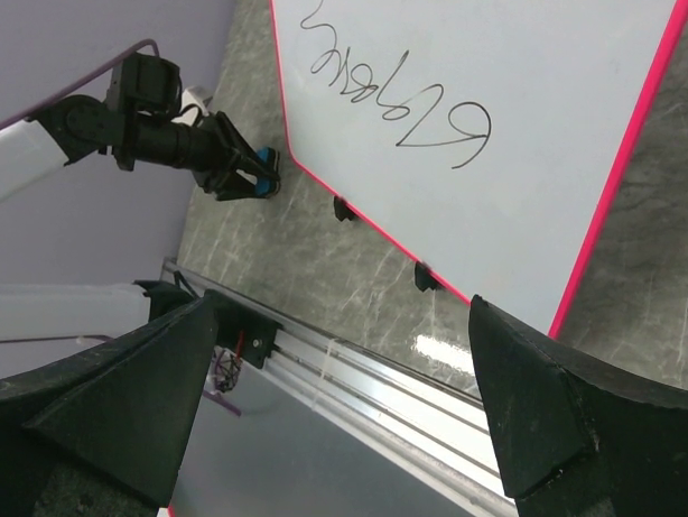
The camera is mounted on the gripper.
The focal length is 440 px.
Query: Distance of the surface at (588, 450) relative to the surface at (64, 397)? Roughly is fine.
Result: approximately 9 cm
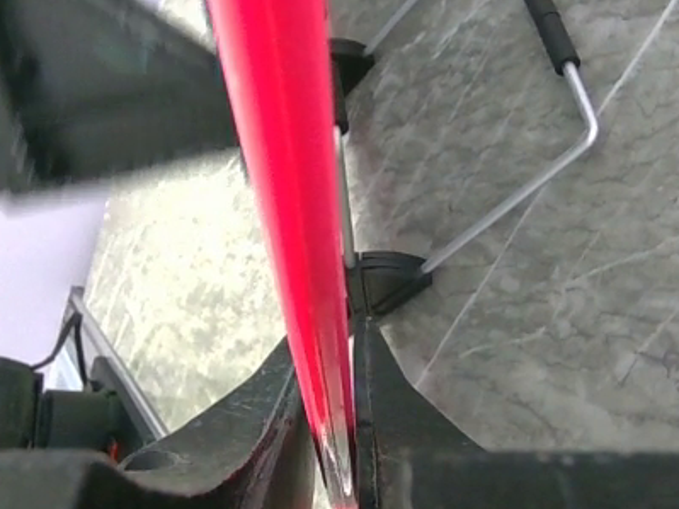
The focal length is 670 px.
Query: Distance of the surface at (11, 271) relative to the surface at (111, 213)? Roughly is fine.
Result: approximately 15 cm
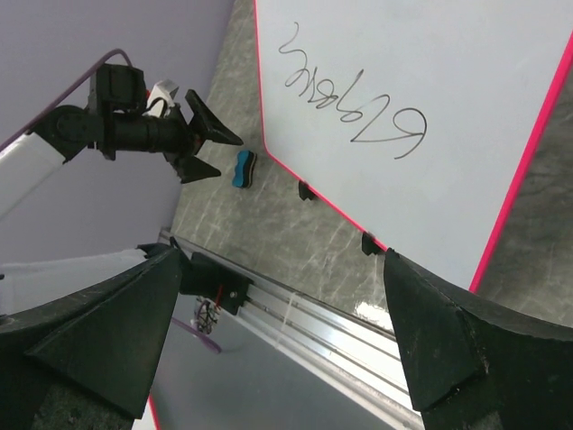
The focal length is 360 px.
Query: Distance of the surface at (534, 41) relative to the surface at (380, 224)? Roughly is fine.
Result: approximately 23 cm
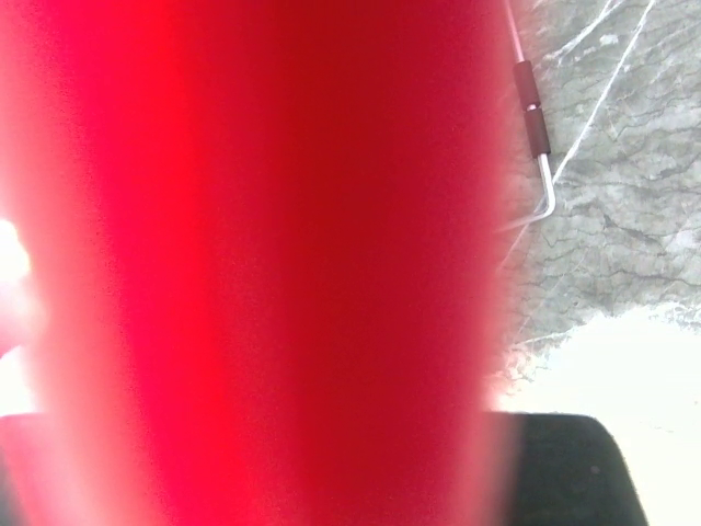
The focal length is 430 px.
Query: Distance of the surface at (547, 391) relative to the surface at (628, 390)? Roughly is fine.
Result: approximately 4 cm
